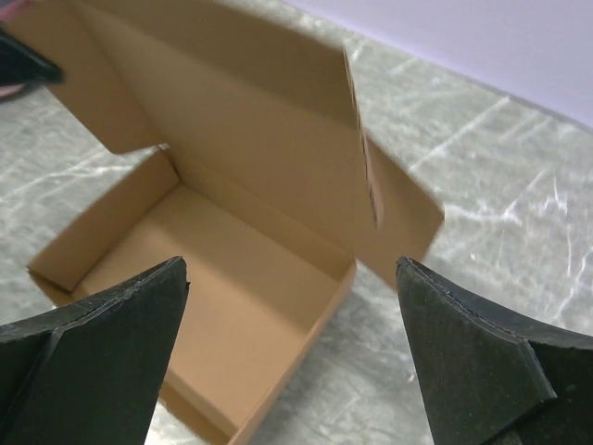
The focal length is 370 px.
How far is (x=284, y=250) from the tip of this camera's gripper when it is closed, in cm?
26.7

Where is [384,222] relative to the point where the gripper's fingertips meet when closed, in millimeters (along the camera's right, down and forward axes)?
(61, -17, 104)

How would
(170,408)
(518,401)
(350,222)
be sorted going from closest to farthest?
(518,401) → (350,222) → (170,408)

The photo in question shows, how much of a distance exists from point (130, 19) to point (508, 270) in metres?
0.421

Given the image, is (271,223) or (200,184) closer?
(271,223)

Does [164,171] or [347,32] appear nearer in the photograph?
[164,171]

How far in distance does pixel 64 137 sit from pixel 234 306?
0.359m

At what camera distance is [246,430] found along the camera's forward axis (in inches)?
11.62

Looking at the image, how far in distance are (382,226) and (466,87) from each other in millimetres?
397

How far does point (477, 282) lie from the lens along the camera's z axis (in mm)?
393

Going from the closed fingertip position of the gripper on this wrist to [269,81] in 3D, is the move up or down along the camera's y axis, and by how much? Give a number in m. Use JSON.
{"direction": "up", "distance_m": 0.096}

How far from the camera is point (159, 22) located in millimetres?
224

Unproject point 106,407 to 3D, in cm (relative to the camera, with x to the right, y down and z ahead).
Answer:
(-4.9, 4.6, 9.0)

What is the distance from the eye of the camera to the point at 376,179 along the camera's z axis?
8.81 inches

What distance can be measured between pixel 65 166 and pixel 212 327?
1.016 ft

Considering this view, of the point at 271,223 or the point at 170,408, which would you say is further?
the point at 271,223

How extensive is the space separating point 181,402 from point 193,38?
1.005 feet

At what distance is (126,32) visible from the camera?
0.847ft

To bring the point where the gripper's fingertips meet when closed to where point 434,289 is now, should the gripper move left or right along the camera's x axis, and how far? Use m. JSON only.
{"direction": "right", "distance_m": 0.044}

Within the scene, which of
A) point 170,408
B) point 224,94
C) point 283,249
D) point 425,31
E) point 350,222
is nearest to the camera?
point 224,94

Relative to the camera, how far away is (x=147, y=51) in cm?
26.1

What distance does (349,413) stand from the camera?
0.333 meters

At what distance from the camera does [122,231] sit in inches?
16.73

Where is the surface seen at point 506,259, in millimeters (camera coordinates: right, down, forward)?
(227, 43, 405)

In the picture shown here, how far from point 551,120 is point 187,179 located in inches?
19.77

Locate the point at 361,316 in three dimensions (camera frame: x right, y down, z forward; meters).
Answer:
(0.060, 0.099, 0.377)

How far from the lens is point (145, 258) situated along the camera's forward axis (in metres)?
0.414
